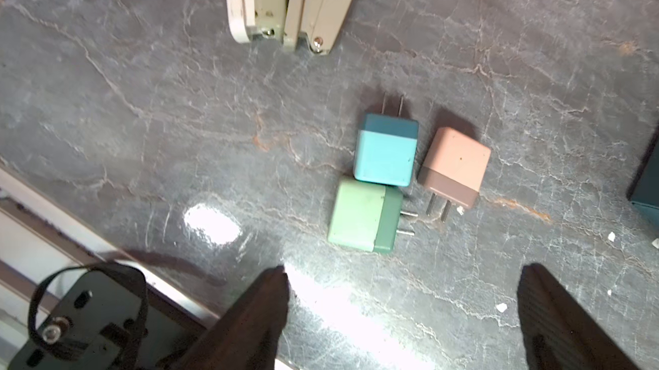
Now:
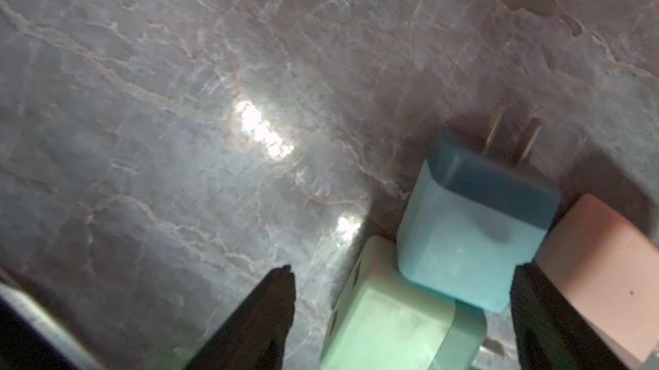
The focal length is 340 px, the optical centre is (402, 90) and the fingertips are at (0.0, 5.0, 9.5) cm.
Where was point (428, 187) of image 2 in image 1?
[360, 134]
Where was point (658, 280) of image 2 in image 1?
[471, 150]
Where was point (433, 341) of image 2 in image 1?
[378, 205]
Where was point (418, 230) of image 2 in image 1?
[361, 156]
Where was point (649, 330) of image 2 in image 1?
[476, 176]
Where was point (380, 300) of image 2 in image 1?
[349, 191]
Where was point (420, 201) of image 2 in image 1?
[359, 143]
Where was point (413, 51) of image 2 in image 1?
[341, 81]
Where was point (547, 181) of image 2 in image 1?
[413, 120]
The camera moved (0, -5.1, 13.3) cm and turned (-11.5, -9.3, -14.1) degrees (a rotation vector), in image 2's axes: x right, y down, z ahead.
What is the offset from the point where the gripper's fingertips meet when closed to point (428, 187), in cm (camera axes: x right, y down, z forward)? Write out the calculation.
Match in image 1: (360, 134)
Lens distortion: small
Corrected for the turn = (360, 134) rotated by (11.5, 9.3, 14.1) degrees = (414, 61)
Parallax in y = 61 − 187 = -126 px
Pixels from centre = 61 − 90 = -29 px
Depth = (focal length × move down − pixels from centre × move ahead) / parallax = (340 × (-5.1) − (-29) × 13.3) / (-126) = (-1734 − (-385.7)) / (-126) = -1348.3 / (-126) = 10.7 cm
Right of the camera ≈ 0.8 cm
Down from the camera ≈ 2.8 cm
Offset = (right, down, depth) − fingertips = (0.8, 2.8, 10.7) − (0.0, 5.0, 9.5) = (0.8, -2.2, 1.2) cm
Would closing now pinch that exact spot? no
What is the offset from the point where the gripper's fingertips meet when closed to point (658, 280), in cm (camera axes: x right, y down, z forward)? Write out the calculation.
Match in image 1: (471, 150)
Lens distortion: small
Corrected for the turn = (471, 150) rotated by (11.5, 9.3, 14.1) degrees = (519, 105)
Parallax in y = 105 − 280 = -175 px
Pixels from centre = 105 − 90 = 15 px
Depth = (focal length × move down − pixels from centre × move ahead) / parallax = (340 × (-5.1) − 15 × 13.3) / (-175) = (-1734 − 199.5) / (-175) = -1933.5 / (-175) = 11.0 cm
Right of the camera ≈ 8.3 cm
Down from the camera ≈ 5.8 cm
Offset = (right, down, depth) − fingertips = (8.3, 5.8, 11.0) − (0.0, 5.0, 9.5) = (8.3, 0.8, 1.5) cm
Would closing now pinch that exact spot? no
